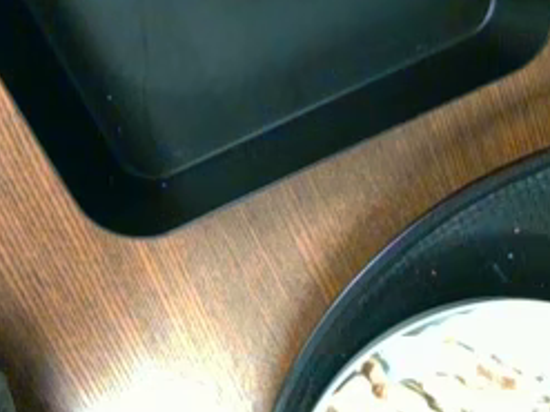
The 3D distance between the surface at (130, 281) and the surface at (531, 70) comes to 7.6 inches.
The 3D distance between the surface at (214, 279) and the surface at (36, 70) comes to 4.4 inches.
The 3D distance between the surface at (47, 148) and the surface at (475, 364) comes to 8.2 inches.
The depth at the surface at (531, 70) is 11.6 inches.
Between the surface at (475, 364) and the surface at (36, 70), the one closer to the camera is the surface at (36, 70).
Seen from the camera, the surface at (130, 281) lies at a depth of 12.6 inches.
How much farther the surface at (214, 279) is than the surface at (47, 148) from the camera: 2.2 inches.
Measured from the camera, the surface at (219, 134) is 11.8 inches away.
